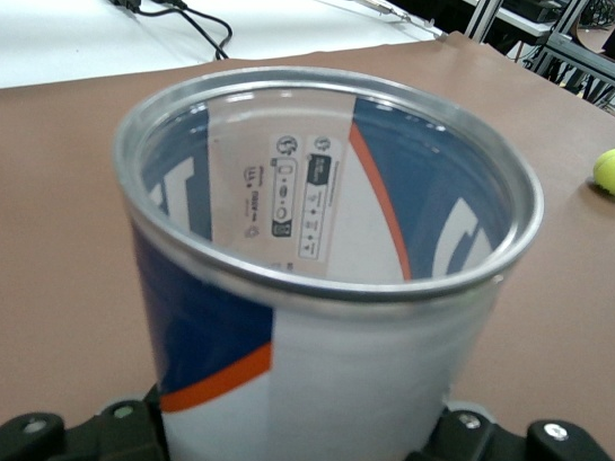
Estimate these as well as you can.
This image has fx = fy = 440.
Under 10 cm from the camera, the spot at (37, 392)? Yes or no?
no
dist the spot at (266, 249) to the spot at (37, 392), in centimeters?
17.7 cm
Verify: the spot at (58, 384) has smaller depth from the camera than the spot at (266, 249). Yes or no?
no
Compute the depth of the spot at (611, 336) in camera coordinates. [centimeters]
39.3 cm
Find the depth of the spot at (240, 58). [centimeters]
64.0 cm
